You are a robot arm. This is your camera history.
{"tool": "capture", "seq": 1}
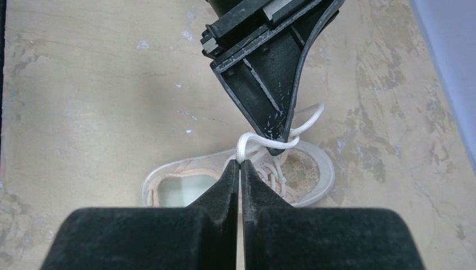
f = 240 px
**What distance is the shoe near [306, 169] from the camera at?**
Approx. 31.7 centimeters

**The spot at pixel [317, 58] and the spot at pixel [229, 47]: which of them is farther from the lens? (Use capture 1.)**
The spot at pixel [317, 58]

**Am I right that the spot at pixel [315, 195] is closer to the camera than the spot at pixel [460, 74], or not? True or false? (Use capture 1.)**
True

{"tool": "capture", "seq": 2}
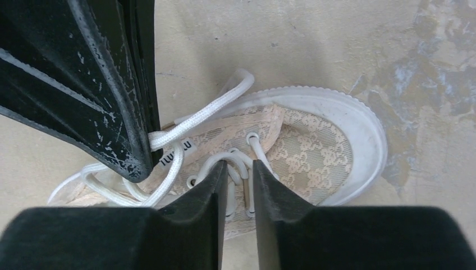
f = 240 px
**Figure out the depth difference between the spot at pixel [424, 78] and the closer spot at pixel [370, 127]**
Approx. 4.4 centimeters

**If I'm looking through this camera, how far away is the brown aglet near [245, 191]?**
Approx. 15.2 centimeters

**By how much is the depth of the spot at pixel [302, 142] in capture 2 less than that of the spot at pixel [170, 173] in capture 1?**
14.5 centimeters

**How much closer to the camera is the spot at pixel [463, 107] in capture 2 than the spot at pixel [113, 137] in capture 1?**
13.0 centimeters

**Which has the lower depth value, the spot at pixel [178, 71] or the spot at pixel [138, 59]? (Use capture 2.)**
The spot at pixel [138, 59]

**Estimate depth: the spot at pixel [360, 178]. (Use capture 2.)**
Approx. 15.4 centimeters

